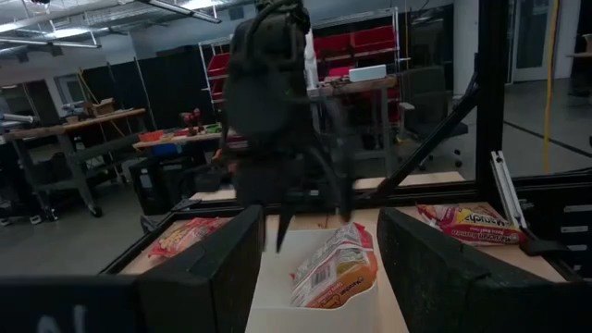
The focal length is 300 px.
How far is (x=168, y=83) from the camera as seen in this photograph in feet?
13.74

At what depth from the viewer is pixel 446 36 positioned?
4.33 meters

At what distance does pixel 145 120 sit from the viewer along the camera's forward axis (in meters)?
4.14

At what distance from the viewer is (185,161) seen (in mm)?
2951

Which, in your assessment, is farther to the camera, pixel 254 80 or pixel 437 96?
pixel 437 96

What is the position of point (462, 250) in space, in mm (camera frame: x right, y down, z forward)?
(40, 19, 72)

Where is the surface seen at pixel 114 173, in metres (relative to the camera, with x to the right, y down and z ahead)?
(-2.491, 0.056, 4.029)

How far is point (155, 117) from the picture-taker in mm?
4157

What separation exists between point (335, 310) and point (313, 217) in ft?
1.09

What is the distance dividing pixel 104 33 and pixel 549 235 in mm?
5855

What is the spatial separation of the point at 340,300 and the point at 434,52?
481.0cm

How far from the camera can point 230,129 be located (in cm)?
27.3

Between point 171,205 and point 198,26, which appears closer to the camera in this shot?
point 171,205

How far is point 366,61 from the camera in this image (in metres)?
3.83

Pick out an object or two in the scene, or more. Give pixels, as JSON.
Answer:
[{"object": "orange-red packet", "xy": [338, 268]}]

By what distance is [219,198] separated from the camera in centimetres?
83.1

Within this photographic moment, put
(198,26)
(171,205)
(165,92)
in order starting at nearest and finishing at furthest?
(171,205)
(165,92)
(198,26)

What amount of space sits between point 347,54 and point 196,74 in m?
2.12
